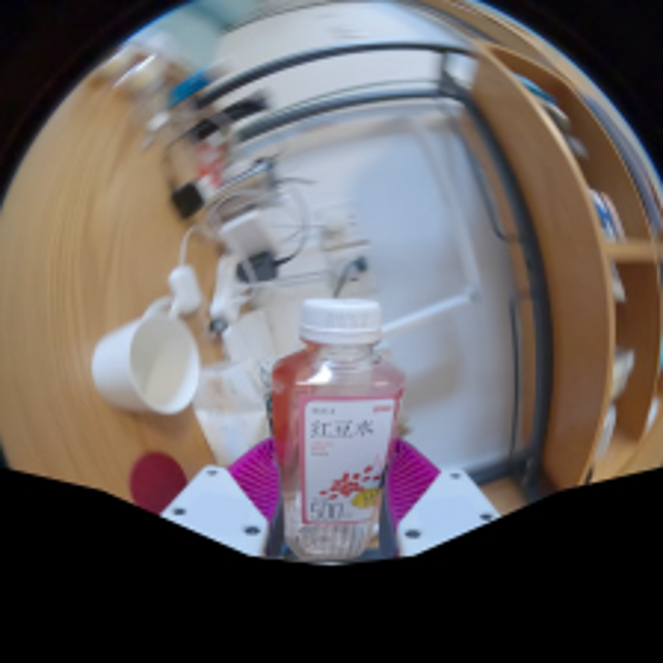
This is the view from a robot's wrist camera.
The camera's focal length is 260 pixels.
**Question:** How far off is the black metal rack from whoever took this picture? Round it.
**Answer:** The camera is 13 inches from the black metal rack.

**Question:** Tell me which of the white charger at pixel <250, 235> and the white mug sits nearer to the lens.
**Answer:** The white mug is closest.

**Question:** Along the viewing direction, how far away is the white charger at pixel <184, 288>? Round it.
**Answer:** Estimated at 11 inches.

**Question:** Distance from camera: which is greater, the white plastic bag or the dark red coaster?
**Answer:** I'd go with the white plastic bag.

